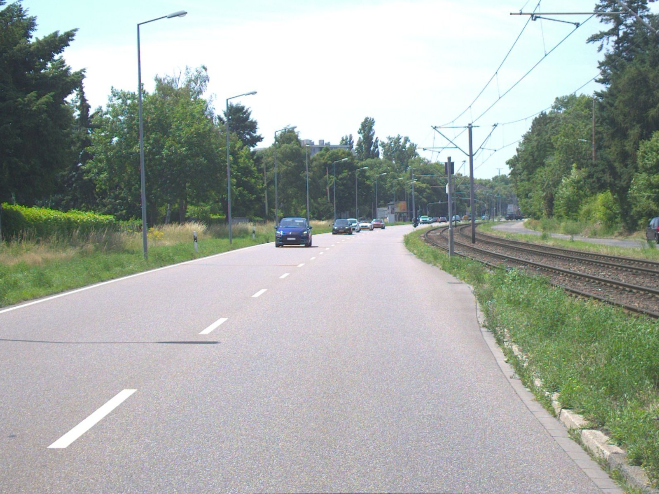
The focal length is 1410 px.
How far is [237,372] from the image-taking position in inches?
560

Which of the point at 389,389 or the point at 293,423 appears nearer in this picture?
the point at 293,423

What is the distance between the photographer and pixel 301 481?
27.5ft

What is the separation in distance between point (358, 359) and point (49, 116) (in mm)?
43556

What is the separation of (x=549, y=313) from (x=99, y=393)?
7.87m

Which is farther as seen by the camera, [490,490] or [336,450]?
[336,450]

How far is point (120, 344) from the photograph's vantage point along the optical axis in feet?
57.1

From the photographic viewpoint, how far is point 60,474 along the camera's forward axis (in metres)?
8.56

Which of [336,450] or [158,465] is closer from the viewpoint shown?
[158,465]

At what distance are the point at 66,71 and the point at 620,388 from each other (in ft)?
182

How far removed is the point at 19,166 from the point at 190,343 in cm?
4369

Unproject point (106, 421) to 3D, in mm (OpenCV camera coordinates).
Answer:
(-1696, 1320, 10739)

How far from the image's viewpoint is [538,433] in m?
10.2

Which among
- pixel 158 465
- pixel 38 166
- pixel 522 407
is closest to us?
pixel 158 465

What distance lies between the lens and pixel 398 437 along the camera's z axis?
398 inches

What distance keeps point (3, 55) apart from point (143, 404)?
49275mm

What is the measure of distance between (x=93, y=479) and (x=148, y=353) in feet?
25.4

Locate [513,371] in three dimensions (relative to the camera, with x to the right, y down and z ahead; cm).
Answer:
(185, 124, 1417)

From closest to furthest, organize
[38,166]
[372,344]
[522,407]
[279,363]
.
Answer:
[522,407]
[279,363]
[372,344]
[38,166]

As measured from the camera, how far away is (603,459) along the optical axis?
9018 millimetres

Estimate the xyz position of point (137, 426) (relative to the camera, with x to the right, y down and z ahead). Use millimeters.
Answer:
(-1427, 1327, 10537)

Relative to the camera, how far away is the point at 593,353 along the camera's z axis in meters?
14.4

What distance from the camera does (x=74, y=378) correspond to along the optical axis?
44.9ft
